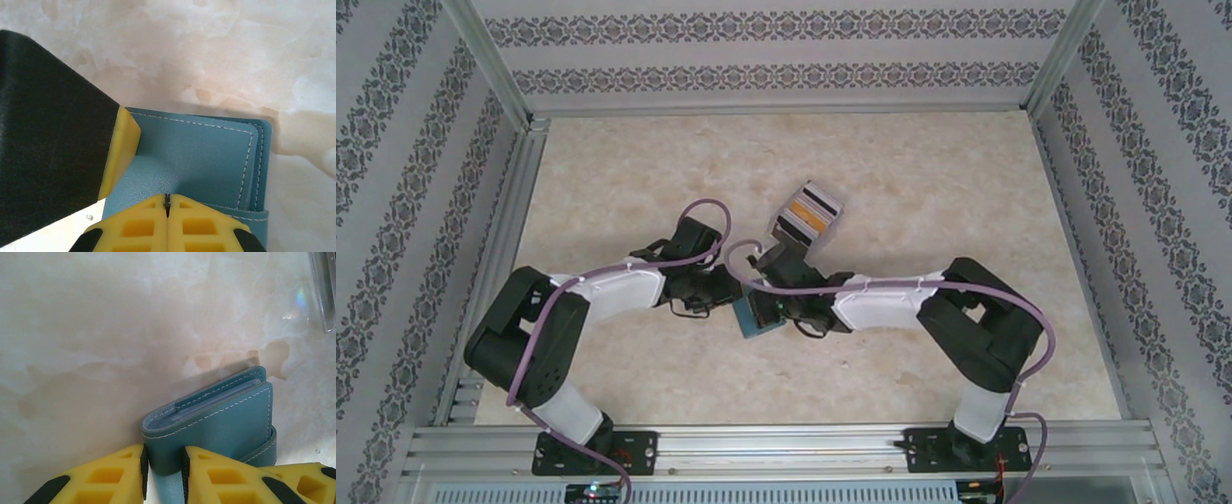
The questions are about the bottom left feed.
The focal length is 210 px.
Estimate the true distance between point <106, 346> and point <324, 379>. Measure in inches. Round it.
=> roughly 7 inches
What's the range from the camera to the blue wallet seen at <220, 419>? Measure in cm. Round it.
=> Roughly 10 centimetres.
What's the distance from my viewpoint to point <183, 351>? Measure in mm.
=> That's 98 millimetres.
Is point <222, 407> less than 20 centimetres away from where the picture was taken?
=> yes
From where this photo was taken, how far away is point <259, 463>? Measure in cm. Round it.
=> About 12 centimetres.
